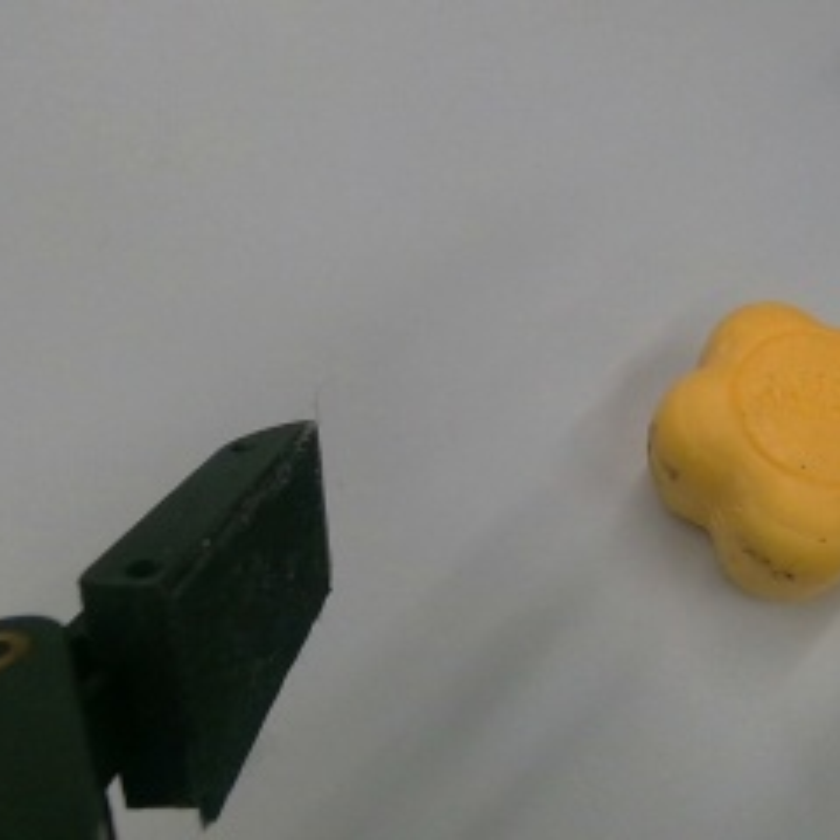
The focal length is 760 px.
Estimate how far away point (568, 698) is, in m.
0.157
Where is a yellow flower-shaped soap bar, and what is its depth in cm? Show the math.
Pixel: (782, 421)
Edge pixels: (738, 581), (823, 326)
Apparent span = sqrt((823 - 738)^2 + (581 - 326)^2) = 269 px
True span: about 5.8 cm
Depth = focal length * true span / apparent span = 760 * 5.8 / 269 = 16.4 cm
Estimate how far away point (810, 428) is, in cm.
15.2
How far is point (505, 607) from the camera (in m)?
0.167
